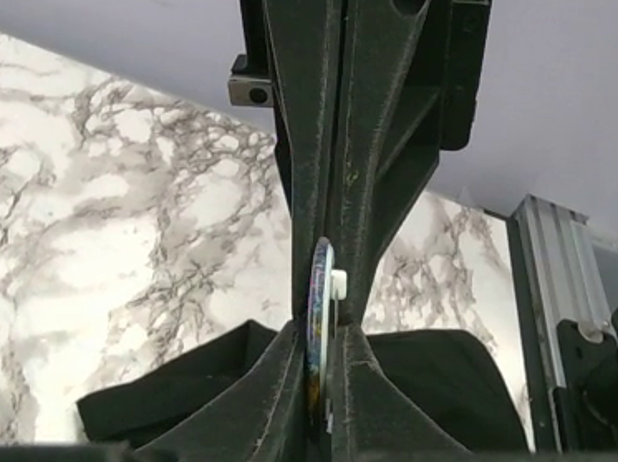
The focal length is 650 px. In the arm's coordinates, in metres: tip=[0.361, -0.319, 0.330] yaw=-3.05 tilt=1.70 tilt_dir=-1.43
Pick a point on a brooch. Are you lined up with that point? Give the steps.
Brooch: pixel (322, 322)
Going straight down, the gripper lands at: (322, 336)
Offset right in the picture ≈ -0.005 m
Offset up in the picture ≈ -0.008 m (measured in the arm's xy plane; from this camera angle, the point appears above the landing spot)
Picture right, in the arm's axes = (cos(yaw), sin(yaw)) = (cos(-3.05), sin(-3.05)) = (-0.996, -0.091)
Picture up, in the arm's axes = (-sin(yaw), cos(yaw)) = (0.091, -0.996)
Move = offset right × picture right + offset up × picture up = -0.005 × (-0.996, -0.091) + (-0.008) × (0.091, -0.996) = (0.004, 0.008) m
New position = tip + move = (0.361, -0.319) + (0.004, 0.008) = (0.365, -0.311) m
Length of the move = √(0.004² + 0.008²) = 0.009 m
Lined up (within 0.02 m)? 0.009 < 0.02, so yes
